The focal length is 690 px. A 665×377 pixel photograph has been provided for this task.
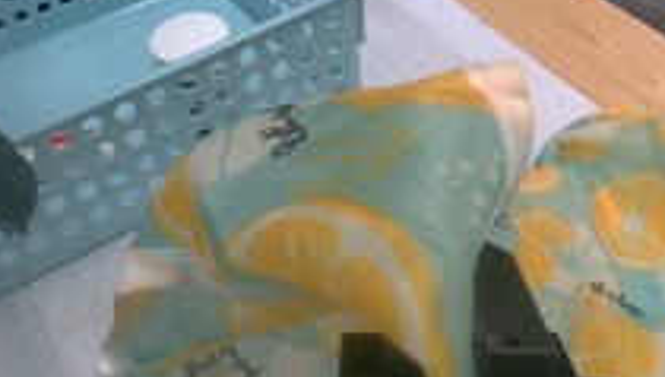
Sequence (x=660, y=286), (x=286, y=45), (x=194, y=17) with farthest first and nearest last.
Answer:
(x=194, y=17) → (x=286, y=45) → (x=660, y=286)

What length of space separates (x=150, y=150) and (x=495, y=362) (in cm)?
27.2

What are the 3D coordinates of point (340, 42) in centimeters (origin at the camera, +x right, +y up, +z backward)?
(0.5, 7.0, -34.4)

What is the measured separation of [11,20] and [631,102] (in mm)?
383

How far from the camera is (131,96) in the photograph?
299 mm

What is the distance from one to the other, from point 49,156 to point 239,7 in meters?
0.218

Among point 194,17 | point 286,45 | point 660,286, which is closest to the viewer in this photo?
point 660,286

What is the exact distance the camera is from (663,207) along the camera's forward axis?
297 millimetres

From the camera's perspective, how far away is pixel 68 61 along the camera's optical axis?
1.491 feet

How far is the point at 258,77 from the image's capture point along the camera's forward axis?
332 mm

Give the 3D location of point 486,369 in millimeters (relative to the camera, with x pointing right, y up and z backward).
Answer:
(17, -20, -75)

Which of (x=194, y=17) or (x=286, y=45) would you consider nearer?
(x=286, y=45)

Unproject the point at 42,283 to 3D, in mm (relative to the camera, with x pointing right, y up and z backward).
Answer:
(-138, -46, -335)

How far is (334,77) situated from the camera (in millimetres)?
359

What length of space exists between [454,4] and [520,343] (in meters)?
0.407

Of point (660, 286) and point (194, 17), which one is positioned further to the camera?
point (194, 17)

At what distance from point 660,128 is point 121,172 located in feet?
0.813

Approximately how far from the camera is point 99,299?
32.5 cm

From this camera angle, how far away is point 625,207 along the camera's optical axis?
306mm

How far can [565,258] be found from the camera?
11.54 inches

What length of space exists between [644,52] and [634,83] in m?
0.033

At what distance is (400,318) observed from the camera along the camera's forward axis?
0.269 feet
